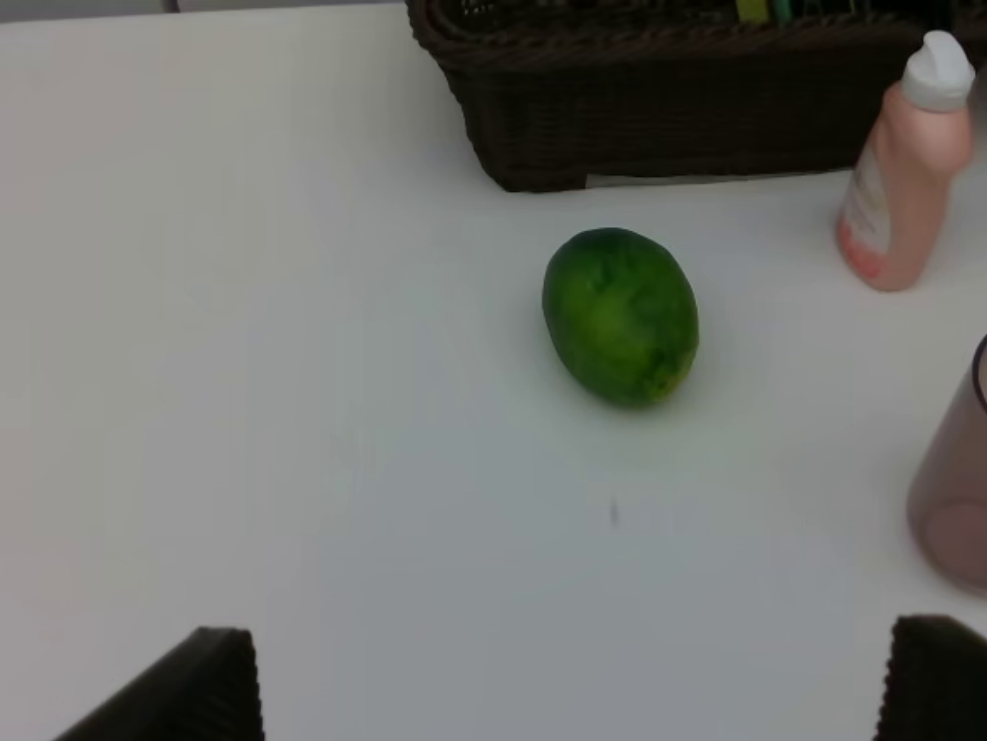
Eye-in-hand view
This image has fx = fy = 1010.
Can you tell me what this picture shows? It shows a rounded green fruit on a pale tabletop, with a woven basket, a bottle and a see-through container around it.
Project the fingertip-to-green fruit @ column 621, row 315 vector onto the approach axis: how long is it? 11.8 inches
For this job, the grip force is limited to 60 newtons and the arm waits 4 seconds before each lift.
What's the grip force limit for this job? The grip force limit is 60 newtons.
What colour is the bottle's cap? White
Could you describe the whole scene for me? A mostly empty, pale table is seen from above, with a green fruit lying near the middle. A dark woven basket sits along the far edge, and a pinkish bottle and a translucent container stand on the right. Two dark gripper fingers poke in at the bottom corners.
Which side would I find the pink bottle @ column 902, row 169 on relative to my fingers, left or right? right
